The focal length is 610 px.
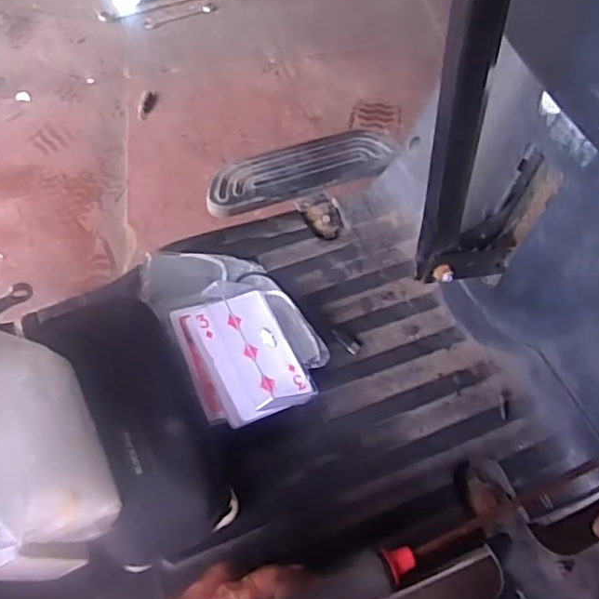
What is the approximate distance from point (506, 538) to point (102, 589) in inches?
10.24

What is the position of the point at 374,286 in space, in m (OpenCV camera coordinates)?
(0.063, -0.011, 0.516)

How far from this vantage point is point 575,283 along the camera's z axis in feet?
1.31

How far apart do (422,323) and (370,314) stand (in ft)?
0.14

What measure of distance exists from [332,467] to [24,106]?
3.157ft

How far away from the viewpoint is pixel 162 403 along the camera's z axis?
37.5cm

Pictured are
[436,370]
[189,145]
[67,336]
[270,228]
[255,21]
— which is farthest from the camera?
[255,21]

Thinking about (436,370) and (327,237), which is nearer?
(436,370)

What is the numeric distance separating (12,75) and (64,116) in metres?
0.18

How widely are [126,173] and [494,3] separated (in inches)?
32.20

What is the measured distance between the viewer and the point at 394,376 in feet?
1.54

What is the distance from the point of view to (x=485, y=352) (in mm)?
478

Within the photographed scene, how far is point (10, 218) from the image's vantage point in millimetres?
946

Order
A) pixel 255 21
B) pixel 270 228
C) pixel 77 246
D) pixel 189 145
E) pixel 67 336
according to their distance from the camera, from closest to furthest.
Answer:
pixel 67 336, pixel 270 228, pixel 77 246, pixel 189 145, pixel 255 21

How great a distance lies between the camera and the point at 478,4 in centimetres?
24.2

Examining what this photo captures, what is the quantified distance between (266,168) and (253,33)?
2.250 ft

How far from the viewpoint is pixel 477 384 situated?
1.529 ft

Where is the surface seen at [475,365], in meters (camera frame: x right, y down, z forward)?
(0.134, 0.050, 0.474)

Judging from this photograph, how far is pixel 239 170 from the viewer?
593 mm

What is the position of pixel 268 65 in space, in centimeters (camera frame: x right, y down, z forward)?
(-5.7, -42.8, 110.7)

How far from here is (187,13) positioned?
1.21 meters

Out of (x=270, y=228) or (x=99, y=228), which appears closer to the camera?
(x=270, y=228)
